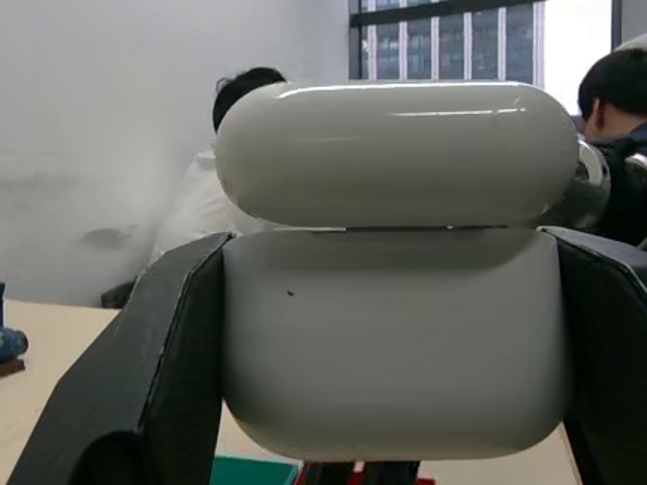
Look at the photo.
Q1. Find the distance between the surface at [168, 364] and the camera. Roughly is fine.
A1. 7 cm

Q2. What's the distance from my viewpoint to the surface at [565, 180]? Roughly is fine.
A2. 8 cm

Q3. Find the real distance, not the image one, between the surface at [168, 364] and the surface at [376, 370]. Roughly is fine.
A3. 3 cm

Q4. How far does the surface at [376, 370] lie from the point of view of this shot? Roughly is fine.
A4. 8 cm

Q5. Is it more than 17 cm from the camera to the surface at [432, 105]?
A5. No

Q6. Checking: how far is the surface at [518, 448] from my camera right now? Roughly is fine.
A6. 8 cm

